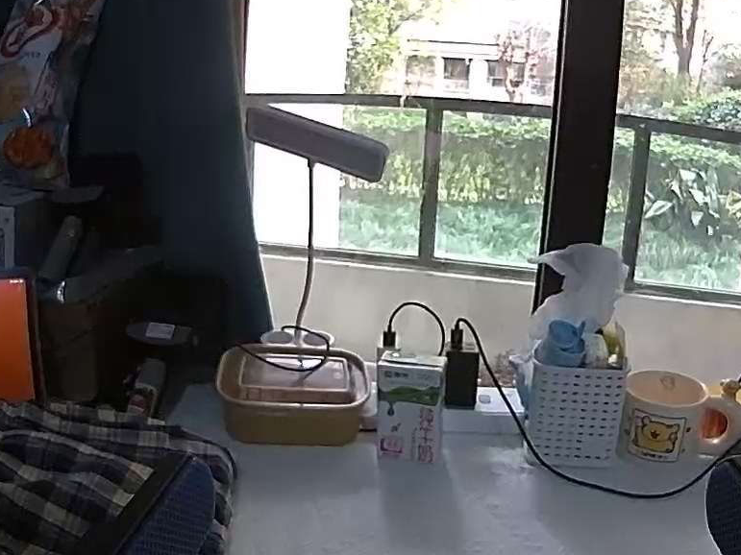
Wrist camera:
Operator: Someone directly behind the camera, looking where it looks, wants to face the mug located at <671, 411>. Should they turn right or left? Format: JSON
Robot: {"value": "right"}
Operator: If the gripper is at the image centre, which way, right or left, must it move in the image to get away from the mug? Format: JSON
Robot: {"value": "left"}
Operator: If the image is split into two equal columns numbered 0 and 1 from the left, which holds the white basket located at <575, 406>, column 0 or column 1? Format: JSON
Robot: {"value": "column 1"}
